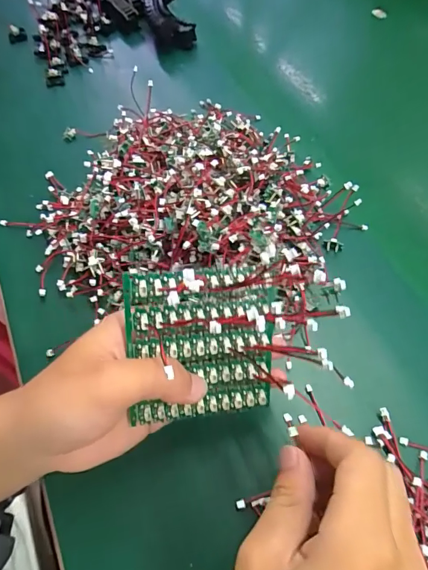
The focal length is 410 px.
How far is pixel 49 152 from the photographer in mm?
438

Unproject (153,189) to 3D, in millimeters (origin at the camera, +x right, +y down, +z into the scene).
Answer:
(-50, -78, 340)

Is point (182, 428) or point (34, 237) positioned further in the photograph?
point (34, 237)

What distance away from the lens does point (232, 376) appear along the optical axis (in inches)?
9.36

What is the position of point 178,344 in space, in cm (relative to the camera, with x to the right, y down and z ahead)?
(-2.0, 3.3, 22.6)

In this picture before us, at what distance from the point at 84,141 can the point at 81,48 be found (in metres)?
0.168

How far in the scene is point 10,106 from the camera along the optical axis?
0.489 metres

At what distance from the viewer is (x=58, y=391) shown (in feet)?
0.653

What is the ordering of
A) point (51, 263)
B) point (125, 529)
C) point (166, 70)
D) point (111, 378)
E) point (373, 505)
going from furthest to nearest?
point (166, 70) → point (51, 263) → point (125, 529) → point (111, 378) → point (373, 505)

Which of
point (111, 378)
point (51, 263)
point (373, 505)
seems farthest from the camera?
point (51, 263)

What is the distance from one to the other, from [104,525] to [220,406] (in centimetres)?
11.2

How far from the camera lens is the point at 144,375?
204mm

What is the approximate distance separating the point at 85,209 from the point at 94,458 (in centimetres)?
20.4

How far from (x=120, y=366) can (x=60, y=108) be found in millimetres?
394

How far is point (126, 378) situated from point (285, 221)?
0.632 ft

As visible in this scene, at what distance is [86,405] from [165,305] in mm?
62

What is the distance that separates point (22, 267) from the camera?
1.164 ft

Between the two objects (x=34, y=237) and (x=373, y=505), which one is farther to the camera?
(x=34, y=237)

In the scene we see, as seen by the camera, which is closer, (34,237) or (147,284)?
(147,284)

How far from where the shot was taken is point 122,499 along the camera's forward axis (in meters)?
0.268

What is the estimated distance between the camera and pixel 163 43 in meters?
0.505

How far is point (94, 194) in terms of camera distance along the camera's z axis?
360 mm

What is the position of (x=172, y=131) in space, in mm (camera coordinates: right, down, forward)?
(-39, -142, 382)
